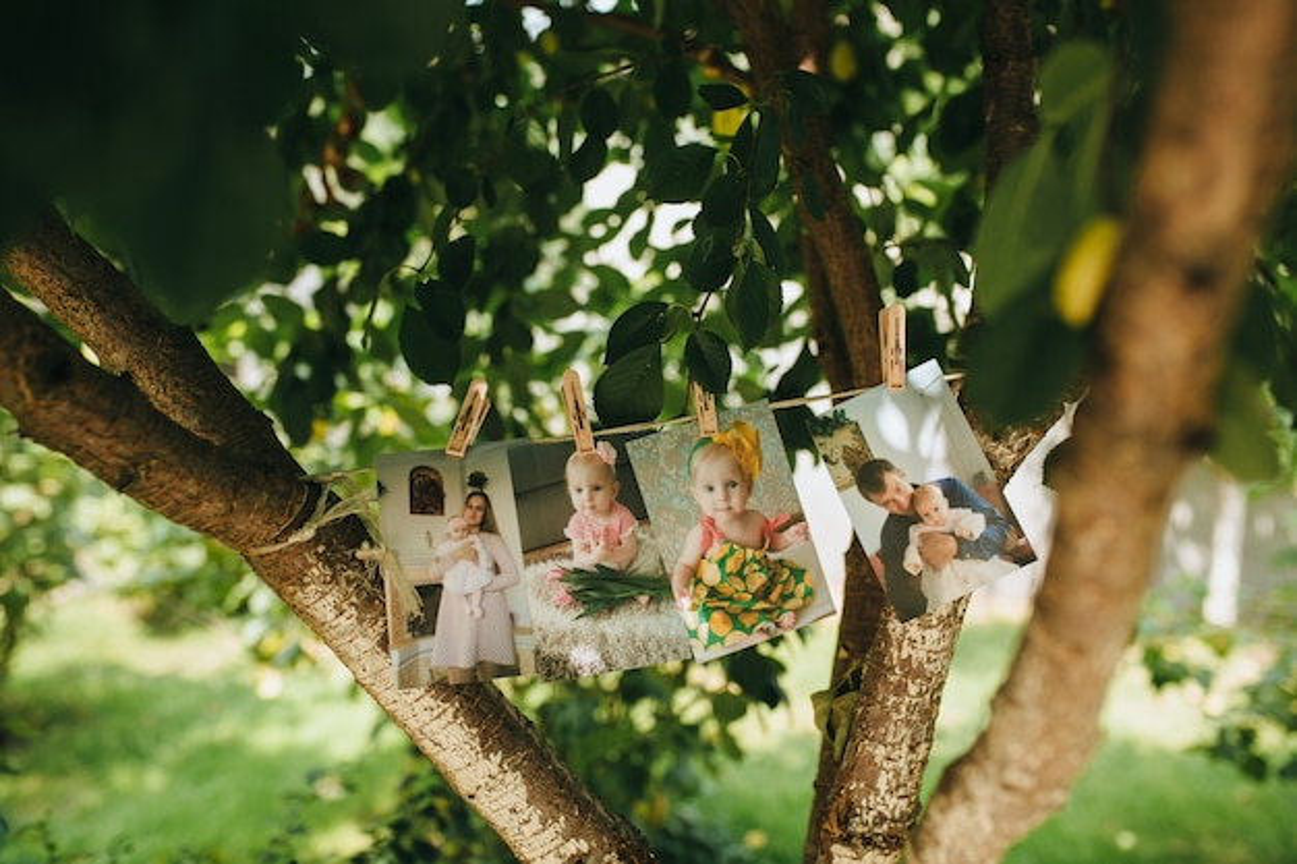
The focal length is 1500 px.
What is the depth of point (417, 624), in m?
0.96
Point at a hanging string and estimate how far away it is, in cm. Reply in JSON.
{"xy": [367, 500], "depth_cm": 96.4}
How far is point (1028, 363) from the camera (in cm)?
66.1
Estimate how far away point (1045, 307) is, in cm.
65.8
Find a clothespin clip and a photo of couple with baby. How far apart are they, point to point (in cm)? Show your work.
Clothespin clip: at (577, 413), depth ≈ 98.1 cm
Photo of couple with baby: at (923, 494), depth ≈ 97.0 cm
Gap in the image plane ≈ 23.1 cm
Depth gap = 98.1 − 97.0 = 1.1 cm
Total distance = √(gap in the image plane² + depth gap²) = √(23.1² + 1.1²) = 23.1 cm
